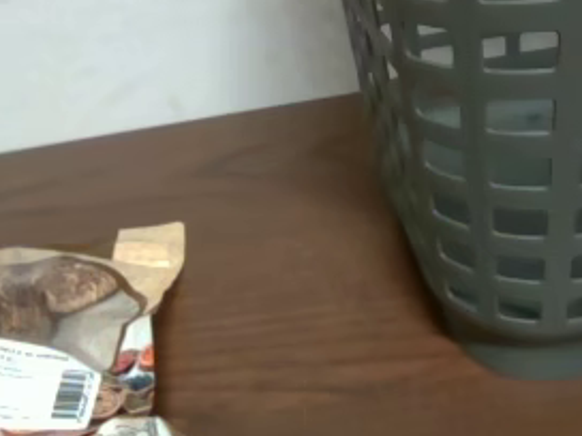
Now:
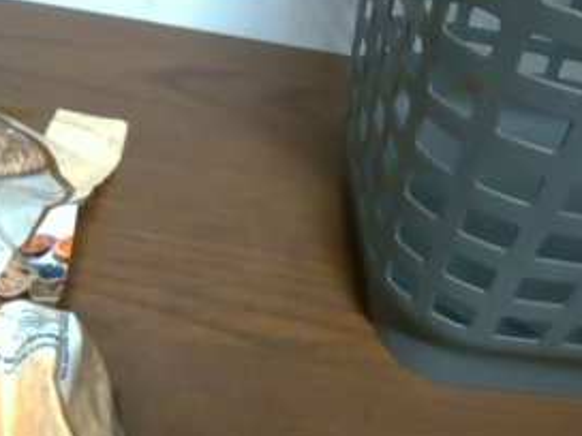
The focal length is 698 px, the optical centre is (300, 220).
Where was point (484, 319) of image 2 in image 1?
[551, 308]
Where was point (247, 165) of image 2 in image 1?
[300, 226]
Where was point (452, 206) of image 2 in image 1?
[476, 211]
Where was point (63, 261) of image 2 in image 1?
[148, 370]
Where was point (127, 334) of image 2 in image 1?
[225, 420]
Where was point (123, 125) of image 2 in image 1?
[179, 226]
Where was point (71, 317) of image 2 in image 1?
[158, 421]
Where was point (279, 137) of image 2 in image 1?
[324, 190]
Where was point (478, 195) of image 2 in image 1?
[496, 195]
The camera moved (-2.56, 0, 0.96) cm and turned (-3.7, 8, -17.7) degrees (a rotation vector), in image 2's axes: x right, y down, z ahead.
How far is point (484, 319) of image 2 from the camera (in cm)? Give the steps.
Match in image 1: (551, 308)
Lens distortion: small
Without the rotation = (551, 308) rotated by (3.7, -8, 17.7) degrees = (416, 315)
Parallax in x = 416 - 484 = -68 px
Pixels from centre = 416 - 300 = 116 px
Depth = (focal length · move right - pixels from centre · move ahead) / parallax = (698 · (-2.56) - 116 · 0.96) / (-68) = (-1786.88 - 111.36) / (-68) = -1898.24 / (-68) = 27.9 cm
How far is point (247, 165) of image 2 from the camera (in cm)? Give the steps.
Match in image 1: (300, 226)
Lens distortion: small
Without the rotation = (300, 226) rotated by (3.7, -8, 17.7) degrees = (208, 166)
Parallax in x = 208 - 247 = -39 px
Pixels from centre = 208 - 300 = -92 px
Depth = (focal length · move right - pixels from centre · move ahead) / parallax = (698 · (-2.56) - (-92) · 0.96) / (-39) = (-1786.88 - (-88.32)) / (-39) = -1698.56 / (-39) = 43.6 cm
